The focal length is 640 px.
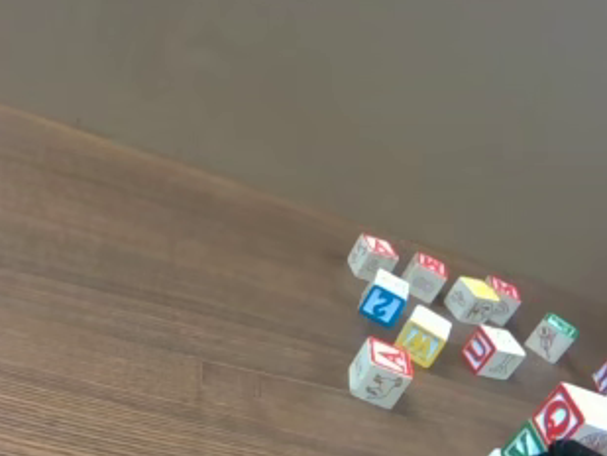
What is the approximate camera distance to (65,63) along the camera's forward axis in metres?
0.55

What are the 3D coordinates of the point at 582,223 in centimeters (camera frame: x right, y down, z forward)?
(30.2, -0.5, 73.1)

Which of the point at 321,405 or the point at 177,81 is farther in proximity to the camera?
the point at 177,81

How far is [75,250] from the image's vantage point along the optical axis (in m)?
0.42

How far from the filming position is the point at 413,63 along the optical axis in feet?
2.00

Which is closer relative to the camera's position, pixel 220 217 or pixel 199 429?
pixel 199 429

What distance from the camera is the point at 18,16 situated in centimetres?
52.8

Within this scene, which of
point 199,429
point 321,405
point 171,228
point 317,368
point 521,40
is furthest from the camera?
point 521,40

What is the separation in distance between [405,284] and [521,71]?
0.25 metres

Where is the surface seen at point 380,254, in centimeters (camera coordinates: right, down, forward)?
(6.5, 2.3, 56.3)

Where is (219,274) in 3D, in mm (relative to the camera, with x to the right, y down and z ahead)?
(-64, 35, 473)

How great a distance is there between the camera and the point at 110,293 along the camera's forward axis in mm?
394

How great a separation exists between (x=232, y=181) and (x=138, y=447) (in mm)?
361

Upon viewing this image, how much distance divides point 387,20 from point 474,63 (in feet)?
0.31

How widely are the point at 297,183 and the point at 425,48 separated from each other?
0.573 ft

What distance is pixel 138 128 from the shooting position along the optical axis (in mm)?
596

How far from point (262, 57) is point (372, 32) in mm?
101

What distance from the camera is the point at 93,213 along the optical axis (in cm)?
46.5

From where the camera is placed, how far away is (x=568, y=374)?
0.58 metres

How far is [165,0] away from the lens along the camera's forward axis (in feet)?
1.78

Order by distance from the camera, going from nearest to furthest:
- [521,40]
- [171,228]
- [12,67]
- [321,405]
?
[321,405] < [171,228] < [12,67] < [521,40]

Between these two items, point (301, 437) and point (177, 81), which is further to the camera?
point (177, 81)

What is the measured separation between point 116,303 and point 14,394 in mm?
103
